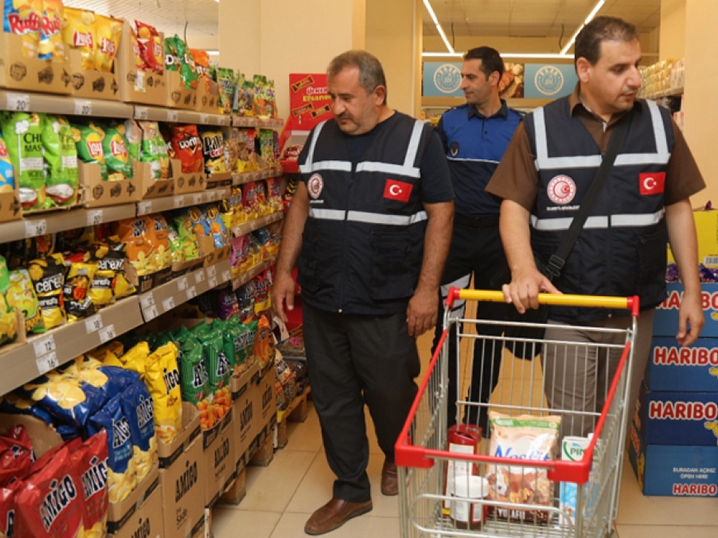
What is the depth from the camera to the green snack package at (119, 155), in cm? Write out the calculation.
Opposite edges: (112, 122), (120, 180)
Physical size parallel to the image plane: about 19.0 cm
Apparent size = sqrt((120 - 112)^2 + (180 - 122)^2) = 59 px
Focal length: about 900 px
Distance = focal length * physical size / apparent size = 900 * 19.0 / 59 = 289.8 cm
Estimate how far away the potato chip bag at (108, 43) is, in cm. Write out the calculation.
Opposite edges: (110, 16), (101, 71)
Physical size parallel to the image plane: about 17.6 cm
Apparent size = sqrt((110 - 101)^2 + (71 - 16)^2) = 56 px
Distance = focal length * physical size / apparent size = 900 * 17.6 / 56 = 282.9 cm
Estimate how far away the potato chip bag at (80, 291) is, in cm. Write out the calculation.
Opposite edges: (80, 261), (78, 319)
Physical size parallel to the image plane: about 17.0 cm
Apparent size = sqrt((80 - 78)^2 + (319 - 261)^2) = 58 px
Distance = focal length * physical size / apparent size = 900 * 17.0 / 58 = 263.8 cm
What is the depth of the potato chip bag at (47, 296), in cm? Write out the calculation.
Opposite edges: (43, 257), (61, 325)
Physical size parallel to the image plane: about 19.6 cm
Apparent size = sqrt((61 - 43)^2 + (325 - 257)^2) = 70 px
Distance = focal length * physical size / apparent size = 900 * 19.6 / 70 = 252.0 cm
